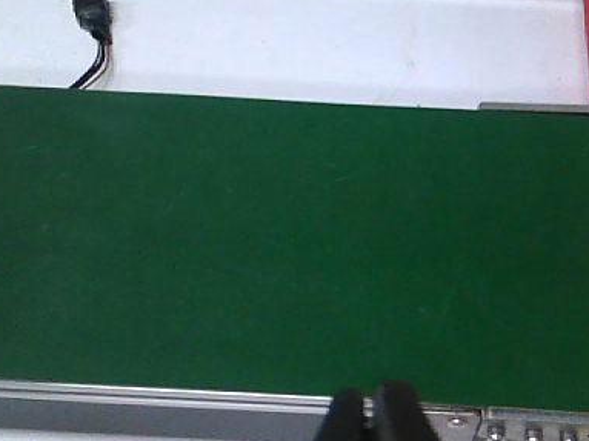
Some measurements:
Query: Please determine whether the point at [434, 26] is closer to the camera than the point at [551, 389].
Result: No.
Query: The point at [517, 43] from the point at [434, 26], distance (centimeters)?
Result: About 5.4 centimetres.
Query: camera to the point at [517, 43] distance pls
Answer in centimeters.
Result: About 47.3 centimetres.
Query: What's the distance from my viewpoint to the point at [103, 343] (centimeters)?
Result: About 31.7 centimetres.
